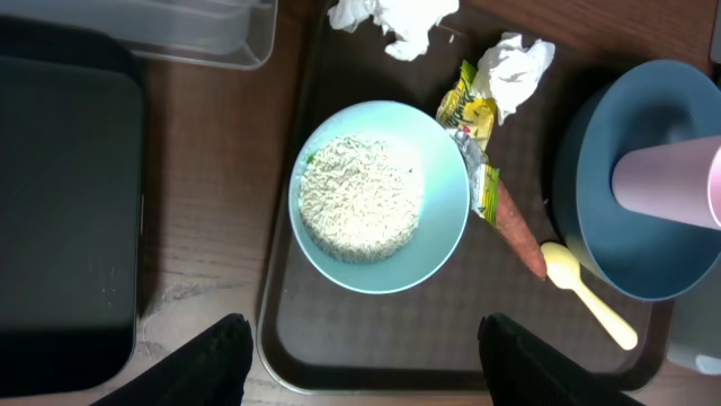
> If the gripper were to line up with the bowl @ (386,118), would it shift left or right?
Should be right.
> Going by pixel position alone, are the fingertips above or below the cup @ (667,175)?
The fingertips appear below the cup @ (667,175) in the image.
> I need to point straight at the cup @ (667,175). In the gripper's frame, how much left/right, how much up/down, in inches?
You'd move 9.6 inches to the right and 1.3 inches down.
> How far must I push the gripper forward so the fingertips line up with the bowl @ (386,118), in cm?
That'd be 16.7 centimeters.
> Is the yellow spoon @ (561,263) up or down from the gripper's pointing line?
Shift down.
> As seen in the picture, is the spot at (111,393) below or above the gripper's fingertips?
In the picture, the spot at (111,393) is below the gripper's fingertips.
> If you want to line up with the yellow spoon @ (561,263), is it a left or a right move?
Right!
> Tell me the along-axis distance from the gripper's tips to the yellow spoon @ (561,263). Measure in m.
Still 0.193 meters.
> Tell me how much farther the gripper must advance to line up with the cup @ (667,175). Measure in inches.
7.8 inches forward.
